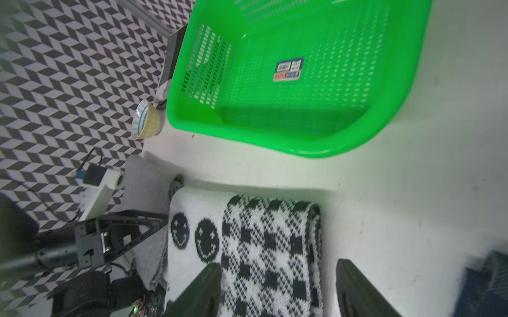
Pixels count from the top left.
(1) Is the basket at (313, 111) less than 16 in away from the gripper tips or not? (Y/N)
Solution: Y.
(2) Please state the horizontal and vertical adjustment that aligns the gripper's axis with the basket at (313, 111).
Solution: Right: 2.8 in, up: 1.3 in.
